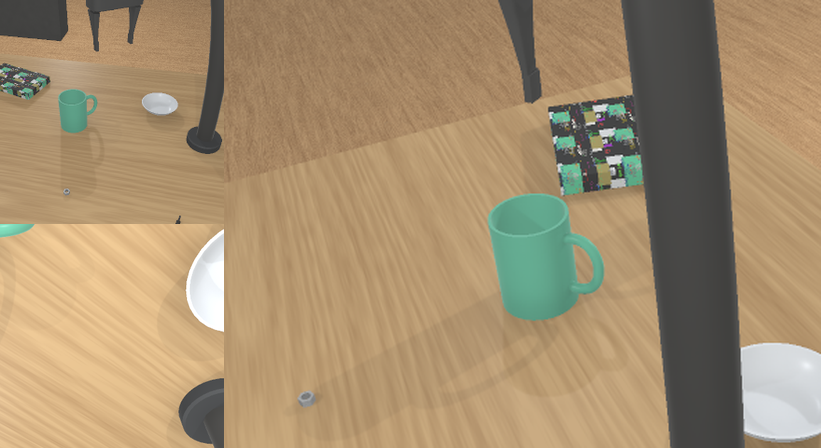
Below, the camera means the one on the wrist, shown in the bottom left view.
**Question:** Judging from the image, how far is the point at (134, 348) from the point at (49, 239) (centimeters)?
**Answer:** 14.6 centimeters.

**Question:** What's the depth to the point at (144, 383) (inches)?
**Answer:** 15.9 inches.

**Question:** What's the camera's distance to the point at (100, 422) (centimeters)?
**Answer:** 43.0 centimeters.

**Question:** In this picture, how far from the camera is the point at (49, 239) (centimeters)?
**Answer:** 30.6 centimeters.

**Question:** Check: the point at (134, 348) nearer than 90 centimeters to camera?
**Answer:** Yes.

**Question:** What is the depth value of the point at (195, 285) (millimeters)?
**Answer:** 331 millimeters.

